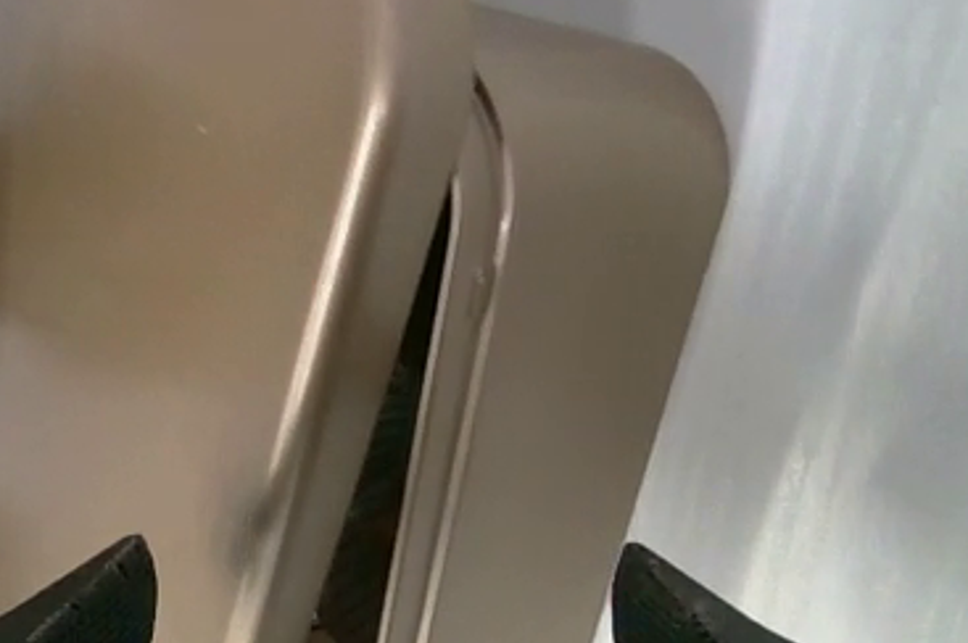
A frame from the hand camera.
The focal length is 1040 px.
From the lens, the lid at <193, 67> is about fifteen centimetres away.
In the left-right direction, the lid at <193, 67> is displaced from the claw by three centimetres to the left.
